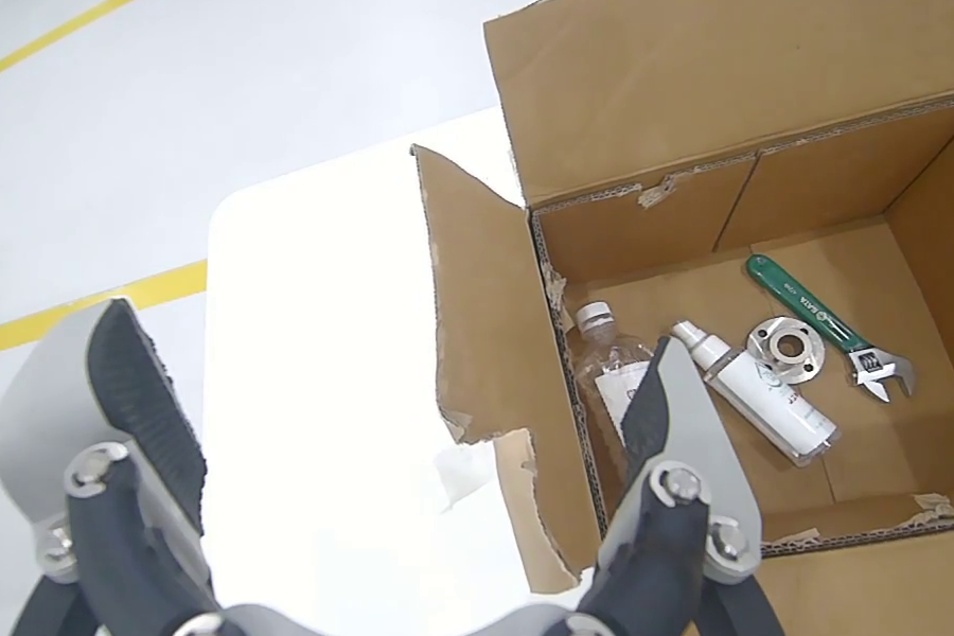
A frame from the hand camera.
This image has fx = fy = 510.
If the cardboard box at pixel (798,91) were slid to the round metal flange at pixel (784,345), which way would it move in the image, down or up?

Down.

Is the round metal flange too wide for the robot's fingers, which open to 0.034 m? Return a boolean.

True

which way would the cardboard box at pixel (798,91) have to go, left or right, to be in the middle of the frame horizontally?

Left.

